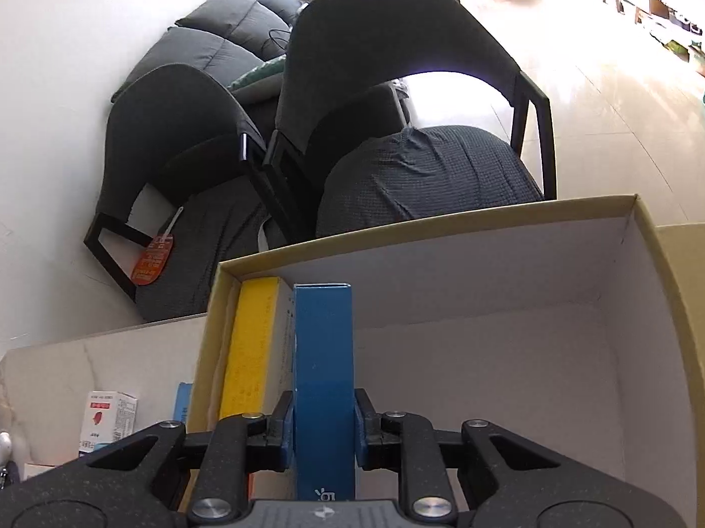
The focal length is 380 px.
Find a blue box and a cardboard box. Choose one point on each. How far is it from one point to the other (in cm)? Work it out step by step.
Blue box: pixel (324, 310), depth ~ 12.8 cm
Cardboard box: pixel (550, 319), depth ~ 23.1 cm
Offset in the image plane ~ 15.9 cm
Depth offset = 23.1 - 12.8 = 10.3 cm
Total distance = sqrt(offset in the image plane**2 + depth offset**2) = sqrt(15.9**2 + 10.3**2) = 18.9 cm
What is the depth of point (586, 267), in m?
0.19
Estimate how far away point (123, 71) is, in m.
0.94
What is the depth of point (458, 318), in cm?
26.1
